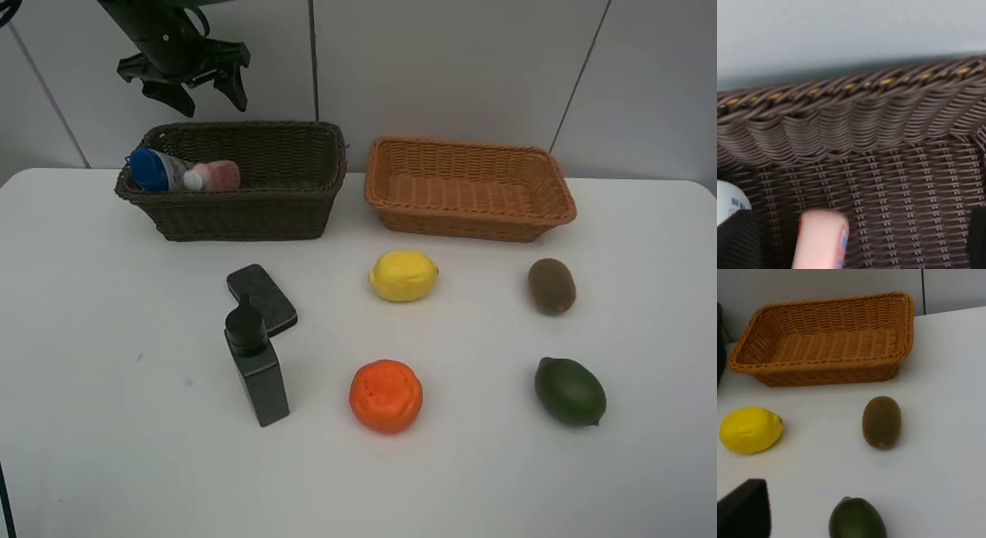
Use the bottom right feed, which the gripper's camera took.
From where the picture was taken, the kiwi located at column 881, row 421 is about 44.3 cm away.
